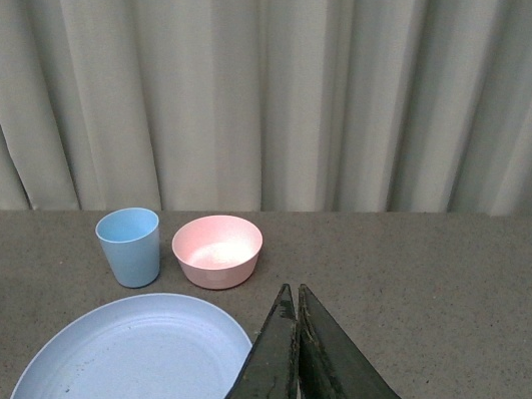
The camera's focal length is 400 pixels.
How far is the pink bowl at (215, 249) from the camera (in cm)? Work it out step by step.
True size ~ 11.3 cm
Edge pixels: (173, 252), (258, 252)
Apparent size = 258 - 173 = 85 px
Distance from the camera = focal length * true size / apparent size = 400 * 11.3 / 85 = 53.2 cm
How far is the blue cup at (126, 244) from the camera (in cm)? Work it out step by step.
True size ~ 10.2 cm
Edge pixels: (126, 209), (128, 287)
Apparent size = sqrt((128 - 126)**2 + (287 - 209)**2) = 78 px
Distance from the camera = focal length * true size / apparent size = 400 * 10.2 / 78 = 52.3 cm
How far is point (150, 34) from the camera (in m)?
0.55
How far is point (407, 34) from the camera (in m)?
0.54
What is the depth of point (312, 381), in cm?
7.8
